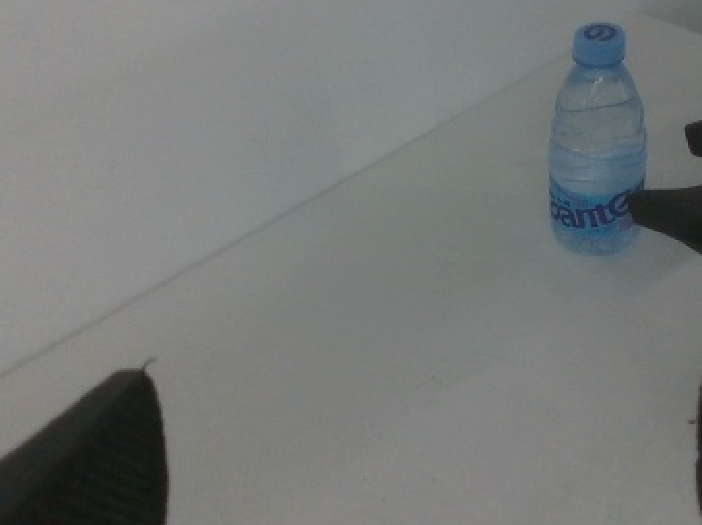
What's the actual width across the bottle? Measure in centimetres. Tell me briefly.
5.9 cm wide.
